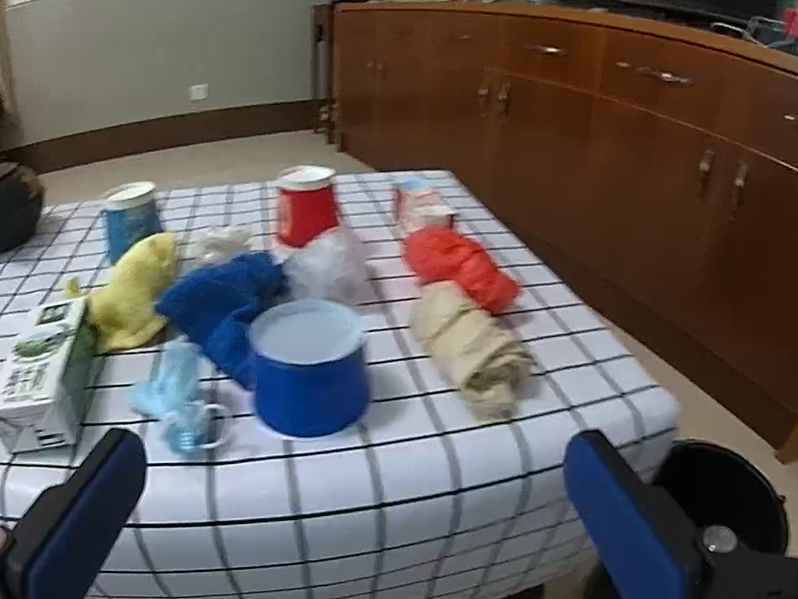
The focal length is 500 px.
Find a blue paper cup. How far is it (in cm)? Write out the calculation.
Pixel: (309, 368)
Opposite edges: (251, 372), (366, 364)
Size in the image = √((366 − 251)² + (372 − 364)²) = 115 px
Real size ≈ 6.8 cm
Distance = focal length × real size / size in the image = 500 × 6.8 / 115 = 29.6 cm
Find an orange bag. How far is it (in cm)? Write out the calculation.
Pixel: (459, 264)
Opposite edges: (409, 233), (510, 307)
Size in the image = √((510 − 409)² + (307 − 233)²) = 125 px
Real size ≈ 10.5 cm
Distance = focal length × real size / size in the image = 500 × 10.5 / 125 = 42.0 cm
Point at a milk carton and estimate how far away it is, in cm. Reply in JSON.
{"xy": [42, 377], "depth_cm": 26.7}
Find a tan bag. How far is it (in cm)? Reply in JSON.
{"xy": [474, 348], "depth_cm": 30.4}
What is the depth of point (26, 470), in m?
0.25
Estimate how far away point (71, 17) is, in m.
2.01
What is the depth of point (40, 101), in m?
2.16
